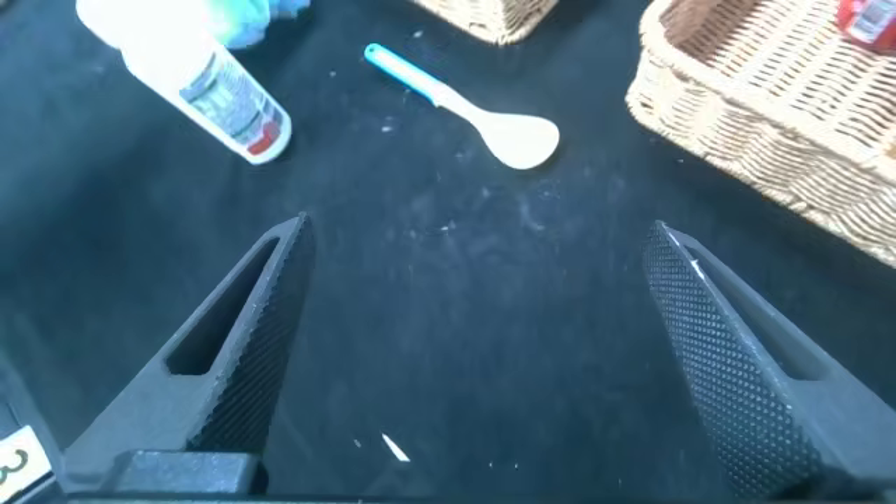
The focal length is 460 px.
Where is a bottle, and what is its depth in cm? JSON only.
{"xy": [175, 56], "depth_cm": 27.9}
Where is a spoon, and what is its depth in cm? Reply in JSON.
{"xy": [521, 137], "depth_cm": 32.1}
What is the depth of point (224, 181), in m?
0.385
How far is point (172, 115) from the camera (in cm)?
42.5
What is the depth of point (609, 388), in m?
0.264
